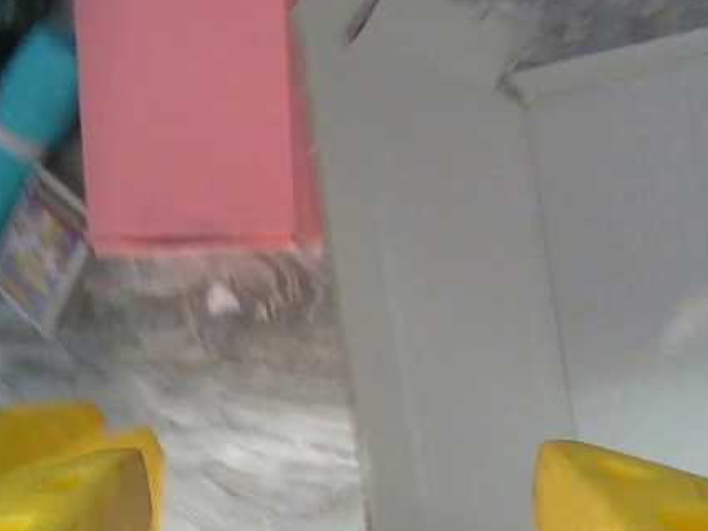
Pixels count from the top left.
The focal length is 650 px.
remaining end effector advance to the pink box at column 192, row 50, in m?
0.267 m
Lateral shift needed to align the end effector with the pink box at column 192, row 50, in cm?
Left by 7.2 cm
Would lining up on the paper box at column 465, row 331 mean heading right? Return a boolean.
True
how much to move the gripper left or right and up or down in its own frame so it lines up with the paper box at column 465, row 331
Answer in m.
Right by 0.040 m and down by 0.042 m
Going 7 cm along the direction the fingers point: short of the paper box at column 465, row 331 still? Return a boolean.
True
